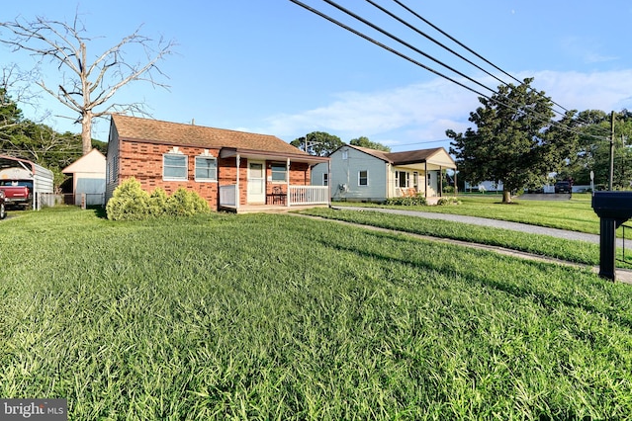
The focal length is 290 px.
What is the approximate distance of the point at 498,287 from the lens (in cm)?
383

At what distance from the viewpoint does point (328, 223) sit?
9540mm

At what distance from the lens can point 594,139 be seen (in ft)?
143

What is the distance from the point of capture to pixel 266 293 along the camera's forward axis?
3.39 meters

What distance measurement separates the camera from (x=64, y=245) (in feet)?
19.8

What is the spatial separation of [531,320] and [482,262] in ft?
7.91

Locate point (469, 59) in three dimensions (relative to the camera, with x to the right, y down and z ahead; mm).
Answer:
(3161, -3110, 6041)

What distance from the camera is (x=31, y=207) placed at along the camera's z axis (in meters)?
19.0

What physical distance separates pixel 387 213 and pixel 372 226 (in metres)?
3.30

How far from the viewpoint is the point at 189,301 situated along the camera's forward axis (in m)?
3.10

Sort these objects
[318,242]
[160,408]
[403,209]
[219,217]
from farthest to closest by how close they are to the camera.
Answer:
[403,209] → [219,217] → [318,242] → [160,408]

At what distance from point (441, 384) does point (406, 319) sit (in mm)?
914

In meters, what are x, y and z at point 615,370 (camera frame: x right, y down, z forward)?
(2.12, 1.13, 2.07)

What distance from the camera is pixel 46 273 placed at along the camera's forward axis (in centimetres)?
409

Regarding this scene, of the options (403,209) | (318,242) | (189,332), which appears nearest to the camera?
(189,332)

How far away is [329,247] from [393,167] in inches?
729

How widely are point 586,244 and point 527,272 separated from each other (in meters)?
3.97

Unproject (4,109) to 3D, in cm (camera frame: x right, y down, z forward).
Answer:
(-2859, -929, 2679)

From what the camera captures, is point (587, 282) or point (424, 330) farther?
point (587, 282)

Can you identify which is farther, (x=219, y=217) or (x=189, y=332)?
(x=219, y=217)

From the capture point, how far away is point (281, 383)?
185 cm

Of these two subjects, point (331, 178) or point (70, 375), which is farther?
point (331, 178)

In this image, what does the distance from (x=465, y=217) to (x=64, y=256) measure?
13.0 m
